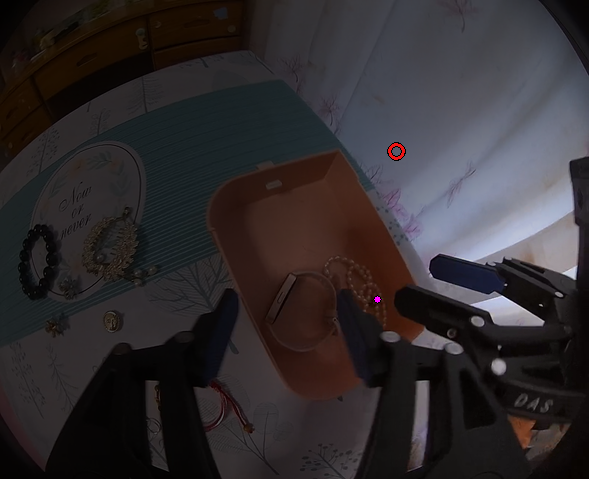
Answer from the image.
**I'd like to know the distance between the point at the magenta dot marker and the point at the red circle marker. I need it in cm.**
27.6 cm.

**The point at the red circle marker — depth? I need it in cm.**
35.2 cm.

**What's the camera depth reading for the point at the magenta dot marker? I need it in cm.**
20.6 cm.

